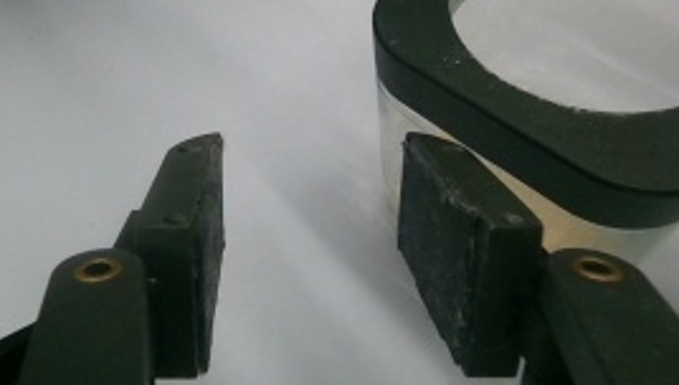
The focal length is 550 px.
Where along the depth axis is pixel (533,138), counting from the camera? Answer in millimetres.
about 101 mm
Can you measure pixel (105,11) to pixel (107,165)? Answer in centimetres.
about 9.3 cm
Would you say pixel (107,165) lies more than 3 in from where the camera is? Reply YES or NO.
YES
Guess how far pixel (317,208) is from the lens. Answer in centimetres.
about 19.2 cm
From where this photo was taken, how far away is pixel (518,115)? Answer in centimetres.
about 10.3 cm
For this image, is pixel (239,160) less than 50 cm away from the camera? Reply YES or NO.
YES
